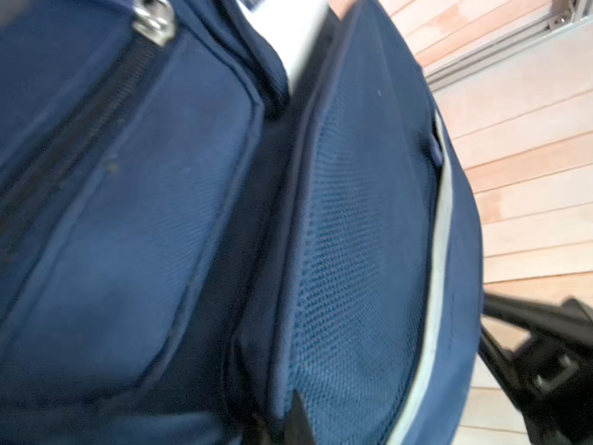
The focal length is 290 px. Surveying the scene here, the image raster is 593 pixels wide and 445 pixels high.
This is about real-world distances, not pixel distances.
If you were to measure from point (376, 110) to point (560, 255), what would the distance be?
67.5cm

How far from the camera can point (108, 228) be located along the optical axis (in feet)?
0.224

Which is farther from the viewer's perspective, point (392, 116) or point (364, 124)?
point (392, 116)

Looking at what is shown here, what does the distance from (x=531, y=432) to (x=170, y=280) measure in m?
0.239

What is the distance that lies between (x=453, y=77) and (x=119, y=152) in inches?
32.32

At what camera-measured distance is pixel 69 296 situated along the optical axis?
62 mm

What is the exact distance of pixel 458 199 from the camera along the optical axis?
20.5cm

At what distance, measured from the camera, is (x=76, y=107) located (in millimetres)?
70

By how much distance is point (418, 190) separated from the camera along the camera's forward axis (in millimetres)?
175

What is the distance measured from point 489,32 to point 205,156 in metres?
0.784

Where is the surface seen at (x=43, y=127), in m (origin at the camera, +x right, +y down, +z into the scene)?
(-0.059, -0.021, 0.065)

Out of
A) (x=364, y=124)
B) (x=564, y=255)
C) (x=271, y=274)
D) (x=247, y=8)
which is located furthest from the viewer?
(x=564, y=255)

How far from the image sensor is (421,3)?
55.9 centimetres

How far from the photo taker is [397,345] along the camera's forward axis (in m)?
0.123

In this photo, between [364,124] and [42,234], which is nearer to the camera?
[42,234]

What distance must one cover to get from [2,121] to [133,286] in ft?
0.145

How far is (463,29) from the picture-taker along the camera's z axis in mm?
634

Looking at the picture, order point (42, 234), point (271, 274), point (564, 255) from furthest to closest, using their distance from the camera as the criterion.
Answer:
1. point (564, 255)
2. point (271, 274)
3. point (42, 234)

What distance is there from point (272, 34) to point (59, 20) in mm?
70

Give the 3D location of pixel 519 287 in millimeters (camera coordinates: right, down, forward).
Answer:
(460, 129, 636)

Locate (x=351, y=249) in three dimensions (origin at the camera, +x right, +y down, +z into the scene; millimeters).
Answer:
(20, 10, 108)

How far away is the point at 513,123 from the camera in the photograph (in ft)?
2.208

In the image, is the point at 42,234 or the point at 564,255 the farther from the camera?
the point at 564,255
